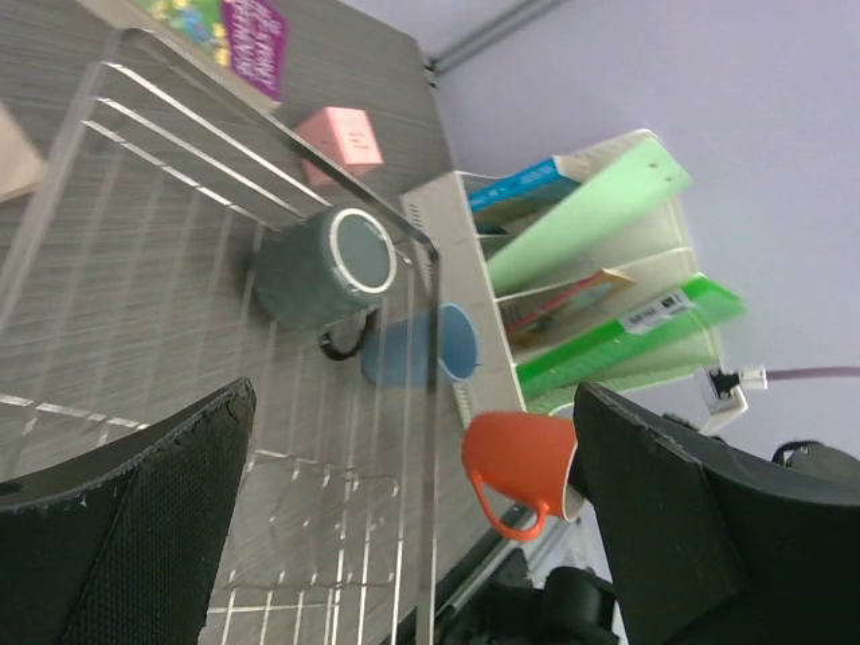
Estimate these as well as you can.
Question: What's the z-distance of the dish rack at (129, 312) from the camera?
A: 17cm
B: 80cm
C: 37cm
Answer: C: 37cm

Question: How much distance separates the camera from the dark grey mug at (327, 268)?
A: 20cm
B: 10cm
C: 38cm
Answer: C: 38cm

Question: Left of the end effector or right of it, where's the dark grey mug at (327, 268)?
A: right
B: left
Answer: B: left

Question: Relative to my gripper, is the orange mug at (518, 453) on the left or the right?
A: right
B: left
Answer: A: right

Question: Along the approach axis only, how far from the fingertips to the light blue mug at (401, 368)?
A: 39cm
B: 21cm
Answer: B: 21cm

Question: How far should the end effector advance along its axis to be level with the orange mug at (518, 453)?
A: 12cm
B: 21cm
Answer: A: 12cm

